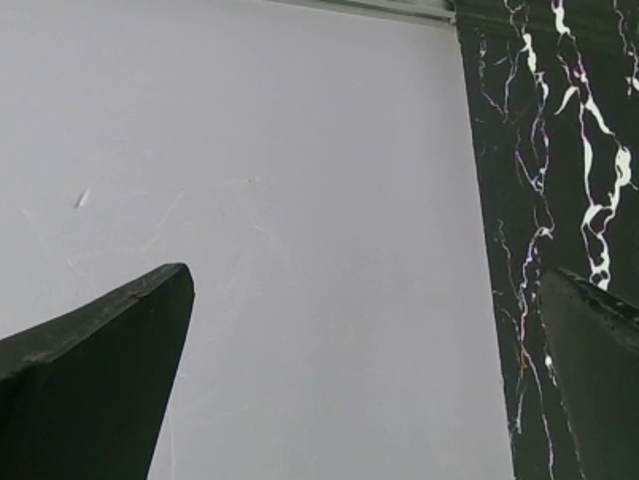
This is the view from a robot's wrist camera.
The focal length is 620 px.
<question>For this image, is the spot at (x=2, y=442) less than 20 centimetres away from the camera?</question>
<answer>Yep.</answer>
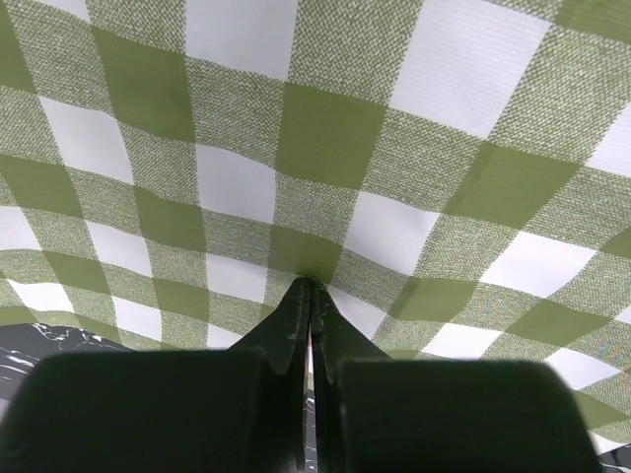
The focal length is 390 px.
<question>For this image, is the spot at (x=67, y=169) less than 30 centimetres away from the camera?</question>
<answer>Yep.</answer>
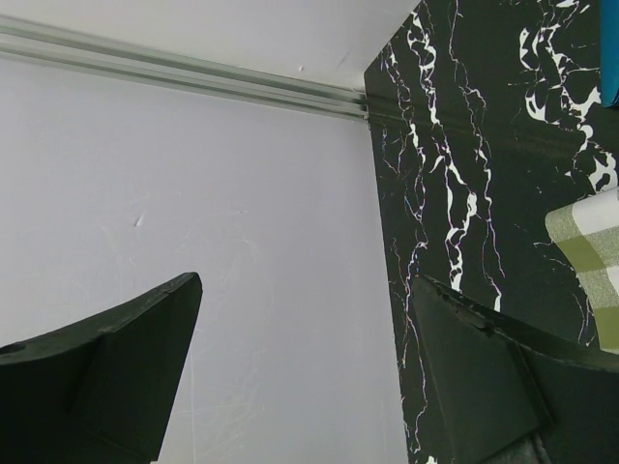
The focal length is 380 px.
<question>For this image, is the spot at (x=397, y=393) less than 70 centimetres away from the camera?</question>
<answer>Yep.</answer>
